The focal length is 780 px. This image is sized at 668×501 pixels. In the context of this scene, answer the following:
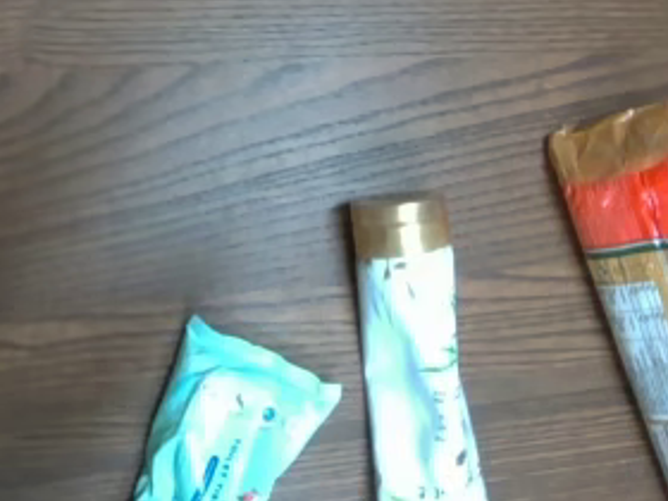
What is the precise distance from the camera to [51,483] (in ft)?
1.262

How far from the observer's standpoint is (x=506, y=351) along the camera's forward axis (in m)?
0.439

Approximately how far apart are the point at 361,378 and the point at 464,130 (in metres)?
0.146

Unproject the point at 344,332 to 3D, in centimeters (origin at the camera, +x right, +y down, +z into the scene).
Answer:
(0.6, 4.3, 41.6)

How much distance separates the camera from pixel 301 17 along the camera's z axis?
403 mm

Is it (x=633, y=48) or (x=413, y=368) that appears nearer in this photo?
(x=413, y=368)

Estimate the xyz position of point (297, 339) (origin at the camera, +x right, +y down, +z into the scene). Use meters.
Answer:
(-0.019, 0.046, 0.410)

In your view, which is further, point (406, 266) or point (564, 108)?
point (564, 108)

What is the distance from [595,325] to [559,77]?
0.144m

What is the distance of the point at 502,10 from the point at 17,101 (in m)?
0.264

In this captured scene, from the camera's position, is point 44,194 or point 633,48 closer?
point 44,194

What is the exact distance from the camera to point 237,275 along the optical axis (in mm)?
401

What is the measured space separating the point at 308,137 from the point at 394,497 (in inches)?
7.41

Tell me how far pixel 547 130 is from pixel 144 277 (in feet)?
0.777

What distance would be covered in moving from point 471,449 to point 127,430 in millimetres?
172

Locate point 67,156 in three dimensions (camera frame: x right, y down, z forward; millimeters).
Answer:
(-132, -47, 379)

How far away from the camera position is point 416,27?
1.372 ft

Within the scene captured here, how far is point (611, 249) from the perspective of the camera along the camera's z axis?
0.419 meters

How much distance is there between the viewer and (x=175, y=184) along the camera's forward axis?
0.392 metres

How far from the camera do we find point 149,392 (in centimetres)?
39.4

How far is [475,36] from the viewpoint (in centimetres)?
42.7
